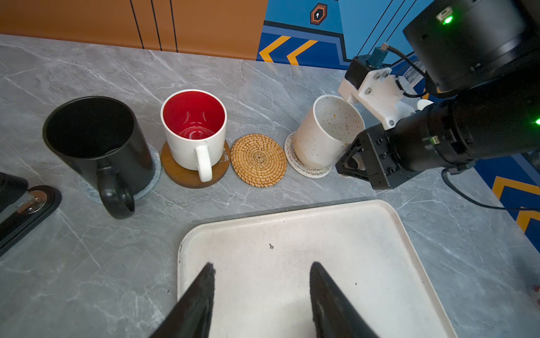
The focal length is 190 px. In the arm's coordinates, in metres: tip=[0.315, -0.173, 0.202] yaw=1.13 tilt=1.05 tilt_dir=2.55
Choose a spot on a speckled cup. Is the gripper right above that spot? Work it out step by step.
Speckled cup: at (323, 138)
Going straight down, the gripper lands at: (224, 286)
Error right in the picture: about 0.114 m
Error up in the picture: about 0.170 m
Picture right, in the arm's axes = (cos(yaw), sin(yaw)) = (cos(1.13), sin(1.13)) = (0.427, 0.904)
Picture up, in the arm's axes = (-sin(yaw), cos(yaw)) = (-0.904, 0.427)
Move = error right * picture right + error up * picture up = 0.114 * (0.427, 0.904) + 0.170 * (-0.904, 0.427) = (-0.105, 0.176) m
Goal = tip + move = (0.315, -0.173) + (-0.105, 0.176) = (0.210, 0.003) m
Distance to move = sqrt((-0.105)^2 + 0.176^2) = 0.205 m
Lined up (within 0.02 m)? 0.205 >= 0.02, so no
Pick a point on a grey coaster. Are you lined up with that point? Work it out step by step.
Grey coaster: at (155, 178)
Going straight down, the gripper lands at: (224, 286)
Error right in the picture: about -0.117 m
Error up in the picture: about 0.132 m
Picture right, in the arm's axes = (cos(yaw), sin(yaw)) = (cos(1.13), sin(1.13)) = (0.427, 0.904)
Picture up, in the arm's axes = (-sin(yaw), cos(yaw)) = (-0.904, 0.427)
Move = error right * picture right + error up * picture up = -0.117 * (0.427, 0.904) + 0.132 * (-0.904, 0.427) = (-0.169, -0.049) m
Goal = tip + move = (0.315, -0.173) + (-0.169, -0.049) = (0.146, -0.222) m
Distance to move = sqrt((-0.169)^2 + (-0.049)^2) = 0.176 m
Lined up (within 0.02 m)? 0.176 >= 0.02, so no
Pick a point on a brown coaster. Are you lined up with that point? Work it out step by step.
Brown coaster: at (181, 177)
Going straight down, the gripper lands at: (224, 286)
Error right in the picture: about -0.081 m
Error up in the picture: about 0.136 m
Picture right, in the arm's axes = (cos(yaw), sin(yaw)) = (cos(1.13), sin(1.13)) = (0.427, 0.904)
Picture up, in the arm's axes = (-sin(yaw), cos(yaw)) = (-0.904, 0.427)
Move = error right * picture right + error up * picture up = -0.081 * (0.427, 0.904) + 0.136 * (-0.904, 0.427) = (-0.158, -0.015) m
Goal = tip + move = (0.315, -0.173) + (-0.158, -0.015) = (0.157, -0.188) m
Distance to move = sqrt((-0.158)^2 + (-0.015)^2) = 0.159 m
Lined up (within 0.02 m)? 0.159 >= 0.02, so no
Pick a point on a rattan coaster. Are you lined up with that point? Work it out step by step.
Rattan coaster: at (258, 159)
Going straight down, the gripper lands at: (224, 286)
Error right in the picture: about 0.041 m
Error up in the picture: about 0.189 m
Picture right, in the arm's axes = (cos(yaw), sin(yaw)) = (cos(1.13), sin(1.13)) = (0.427, 0.904)
Picture up, in the arm's axes = (-sin(yaw), cos(yaw)) = (-0.904, 0.427)
Move = error right * picture right + error up * picture up = 0.041 * (0.427, 0.904) + 0.189 * (-0.904, 0.427) = (-0.153, 0.118) m
Goal = tip + move = (0.315, -0.173) + (-0.153, 0.118) = (0.162, -0.055) m
Distance to move = sqrt((-0.153)^2 + 0.118^2) = 0.193 m
Lined up (within 0.02 m)? 0.193 >= 0.02, so no
